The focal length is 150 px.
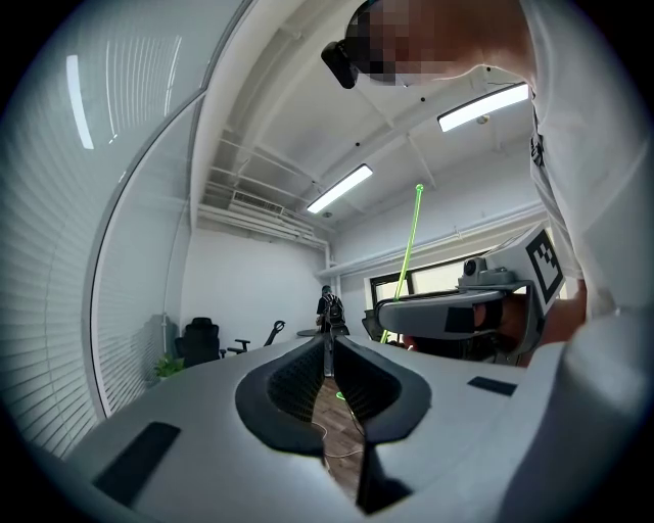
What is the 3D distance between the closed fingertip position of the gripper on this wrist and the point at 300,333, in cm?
330.1

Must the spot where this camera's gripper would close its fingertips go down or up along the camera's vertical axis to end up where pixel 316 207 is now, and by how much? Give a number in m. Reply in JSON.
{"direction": "up", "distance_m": 0.884}

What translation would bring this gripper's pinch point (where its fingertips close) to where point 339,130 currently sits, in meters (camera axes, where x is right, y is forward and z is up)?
(0.120, 1.632, 1.816)

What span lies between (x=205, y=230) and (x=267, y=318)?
1.96 meters

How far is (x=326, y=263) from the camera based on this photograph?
12.423 ft

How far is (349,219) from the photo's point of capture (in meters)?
3.70

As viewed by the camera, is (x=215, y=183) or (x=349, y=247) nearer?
(x=215, y=183)

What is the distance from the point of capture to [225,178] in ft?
6.96

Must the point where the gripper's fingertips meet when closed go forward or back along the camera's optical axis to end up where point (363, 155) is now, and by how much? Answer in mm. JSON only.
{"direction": "forward", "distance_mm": 1881}

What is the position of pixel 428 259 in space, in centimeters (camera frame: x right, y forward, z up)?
(182.3, 257.6, -2.3)

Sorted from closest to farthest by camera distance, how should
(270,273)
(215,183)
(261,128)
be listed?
(261,128) → (215,183) → (270,273)

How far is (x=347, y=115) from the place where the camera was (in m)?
1.54

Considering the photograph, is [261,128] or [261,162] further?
[261,162]

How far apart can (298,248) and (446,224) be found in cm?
307.6

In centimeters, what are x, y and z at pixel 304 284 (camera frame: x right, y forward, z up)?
(-60.4, 346.4, -59.1)

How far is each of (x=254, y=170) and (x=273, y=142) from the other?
0.59m

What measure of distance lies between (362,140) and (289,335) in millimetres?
3651

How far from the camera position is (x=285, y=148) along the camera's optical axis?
1.94m

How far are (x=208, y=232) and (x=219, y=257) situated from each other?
507 millimetres

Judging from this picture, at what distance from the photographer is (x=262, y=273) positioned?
9.404 feet

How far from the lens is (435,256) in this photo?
249.0cm

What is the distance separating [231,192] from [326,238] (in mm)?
2442

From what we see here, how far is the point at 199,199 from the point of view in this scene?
6.277 ft

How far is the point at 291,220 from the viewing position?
3.10 metres

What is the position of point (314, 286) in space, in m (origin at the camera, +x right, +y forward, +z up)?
(-0.387, 3.632, -0.667)

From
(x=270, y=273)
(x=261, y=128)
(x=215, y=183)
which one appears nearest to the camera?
(x=261, y=128)

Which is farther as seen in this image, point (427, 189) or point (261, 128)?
point (427, 189)
